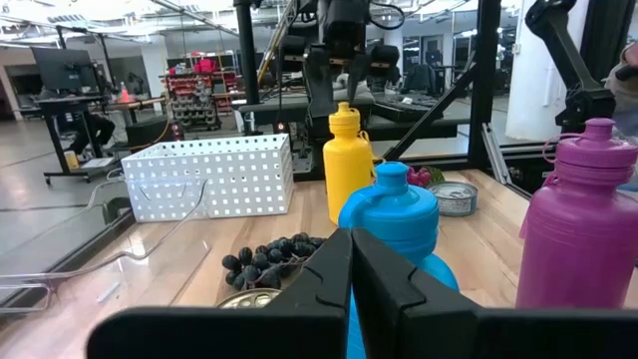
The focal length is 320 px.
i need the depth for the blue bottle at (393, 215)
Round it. 16 cm from the camera.
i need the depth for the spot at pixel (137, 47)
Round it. 451 cm from the camera.
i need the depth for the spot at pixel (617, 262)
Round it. 23 cm from the camera.
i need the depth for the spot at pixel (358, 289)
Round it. 9 cm from the camera.
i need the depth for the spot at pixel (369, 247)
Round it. 9 cm from the camera.
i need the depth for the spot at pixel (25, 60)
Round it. 459 cm from the camera.
